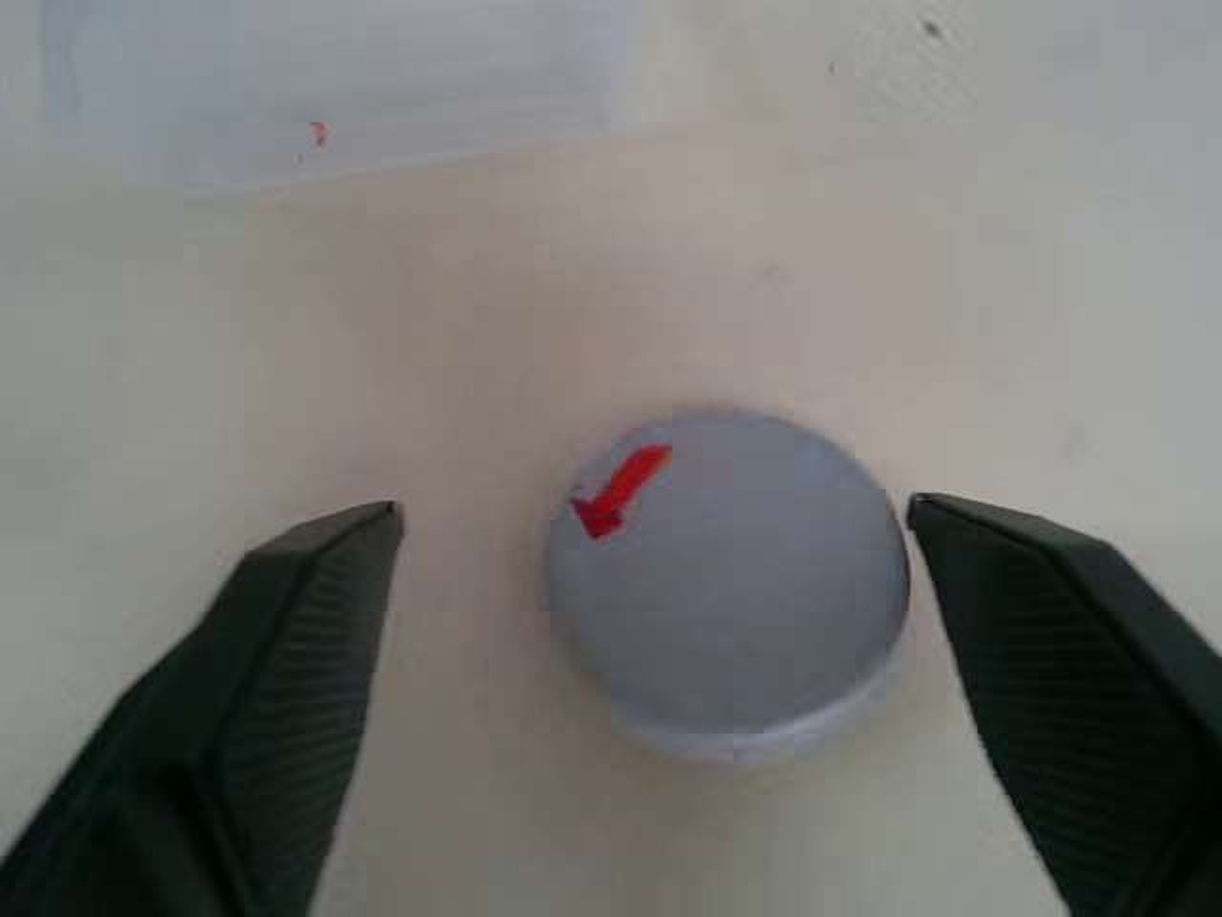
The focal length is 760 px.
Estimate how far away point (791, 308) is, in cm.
15.1
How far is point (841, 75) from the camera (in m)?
0.19
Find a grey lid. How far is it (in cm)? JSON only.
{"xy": [726, 585], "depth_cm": 9.6}
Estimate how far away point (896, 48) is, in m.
0.19
